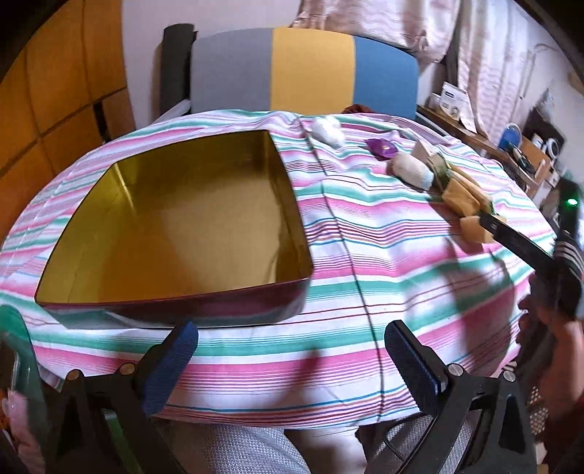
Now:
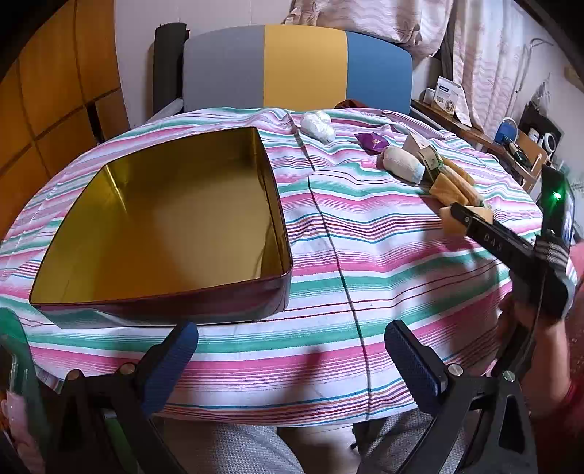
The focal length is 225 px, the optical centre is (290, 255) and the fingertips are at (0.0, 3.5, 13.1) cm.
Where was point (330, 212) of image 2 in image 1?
[343, 216]
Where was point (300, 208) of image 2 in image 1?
[313, 213]
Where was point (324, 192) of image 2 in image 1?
[337, 197]
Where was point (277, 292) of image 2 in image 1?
[296, 297]
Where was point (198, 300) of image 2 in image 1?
[212, 304]
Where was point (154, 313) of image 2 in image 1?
[165, 315]
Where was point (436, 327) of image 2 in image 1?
[447, 330]
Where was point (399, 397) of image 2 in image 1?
[410, 399]
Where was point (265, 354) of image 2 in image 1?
[279, 357]
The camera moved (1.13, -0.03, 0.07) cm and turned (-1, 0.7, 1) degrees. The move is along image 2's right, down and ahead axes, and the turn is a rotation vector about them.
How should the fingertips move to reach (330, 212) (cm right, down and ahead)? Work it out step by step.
Same point in image 1: (343, 216)
Lens distortion: small
Corrected for the turn = (343, 216) rotated by (1, -0.7, -1) degrees = (340, 211)
Parallax in x = 340 - 330 = 10 px
Pixels from centre = 340 - 290 = 50 px
Depth = (focal length * move right - pixels from centre * move ahead) / parallax = (225 * 1.13 - 50 * 0.07) / 10 = (254.25 - 3.5) / 10 = 250.75 / 10 = 25.1 cm
Right of the camera ≈ 4.6 cm
Down from the camera ≈ -4.9 cm
From the fingertips = (right, down, depth) - fingertips = (4.6, -4.9, 25.1) - (0.0, 3.5, 13.1) = (4.6, -8.4, 12.0) cm
If I closed now, would that point be between the fingertips? no
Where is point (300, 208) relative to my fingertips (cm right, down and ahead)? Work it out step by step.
Same point in image 1: (313, 213)
Lens distortion: small
Corrected for the turn = (313, 213) rotated by (1, -0.7, -1) degrees = (310, 209)
Parallax in x = 310 - 300 = 10 px
Pixels from centre = 310 - 290 = 20 px
Depth = (focal length * move right - pixels from centre * move ahead) / parallax = (225 * 1.13 - 20 * 0.07) / 10 = (254.25 - 1.4) / 10 = 252.85 / 10 = 25.3 cm
Right of the camera = (x - centre x) * depth / focal length = (300 - 290) * 25.3 / 225 = 1.1 cm
Down from the camera = (y - centre y) * depth / focal length = (208 - 255) * 25.3 / 225 = -5.3 cm
From the fingertips = (right, down, depth) - fingertips = (1.1, -5.3, 25.3) - (0.0, 3.5, 13.1) = (1.1, -8.8, 12.2) cm
If I closed now, would that point be between the fingertips? no
